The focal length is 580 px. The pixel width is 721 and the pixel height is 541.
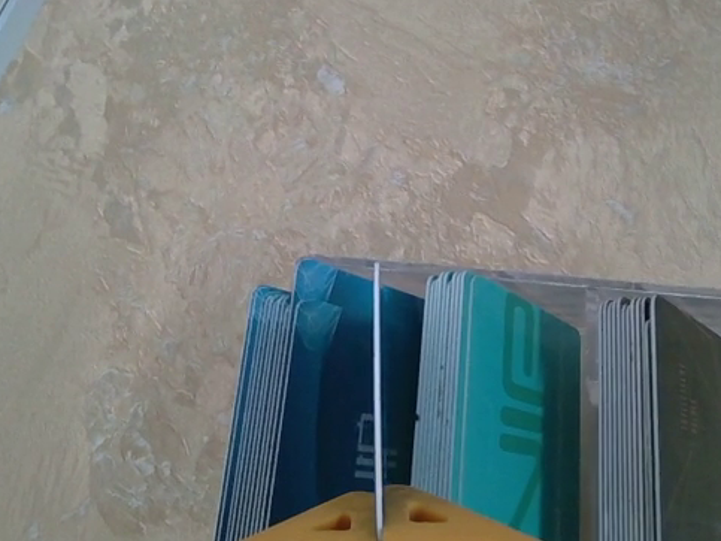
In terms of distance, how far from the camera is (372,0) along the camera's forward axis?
238 millimetres

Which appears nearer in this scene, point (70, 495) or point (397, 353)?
point (397, 353)

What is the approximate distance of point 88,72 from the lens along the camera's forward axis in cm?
26.0

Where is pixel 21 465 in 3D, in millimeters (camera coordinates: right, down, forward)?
(-121, 69, 204)

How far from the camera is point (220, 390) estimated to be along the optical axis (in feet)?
0.646

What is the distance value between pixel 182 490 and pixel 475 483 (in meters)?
0.117

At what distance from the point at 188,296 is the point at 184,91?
9.0 cm

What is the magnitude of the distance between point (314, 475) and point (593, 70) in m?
0.172

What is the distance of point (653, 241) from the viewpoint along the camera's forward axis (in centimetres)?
18.2

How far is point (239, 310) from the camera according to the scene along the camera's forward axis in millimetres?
205

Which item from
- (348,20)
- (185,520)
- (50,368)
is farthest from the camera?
(348,20)

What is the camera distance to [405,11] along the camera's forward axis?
233 millimetres

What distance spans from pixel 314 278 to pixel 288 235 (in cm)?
9.1

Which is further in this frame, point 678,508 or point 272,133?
point 272,133

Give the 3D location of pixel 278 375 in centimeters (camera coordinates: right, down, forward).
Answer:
(-1.7, 2.1, 11.7)

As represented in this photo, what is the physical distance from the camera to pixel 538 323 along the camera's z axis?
128 mm

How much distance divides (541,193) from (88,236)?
0.562ft

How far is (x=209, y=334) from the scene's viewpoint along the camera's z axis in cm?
20.5

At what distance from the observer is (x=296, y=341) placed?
0.118 m

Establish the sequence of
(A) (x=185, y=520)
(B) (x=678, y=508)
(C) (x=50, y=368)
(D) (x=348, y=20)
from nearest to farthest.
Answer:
(B) (x=678, y=508)
(A) (x=185, y=520)
(C) (x=50, y=368)
(D) (x=348, y=20)

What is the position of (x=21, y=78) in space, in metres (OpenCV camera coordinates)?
(-0.153, -0.086, 0.268)

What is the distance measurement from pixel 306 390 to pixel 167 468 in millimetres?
102

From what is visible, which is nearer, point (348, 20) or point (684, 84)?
point (684, 84)
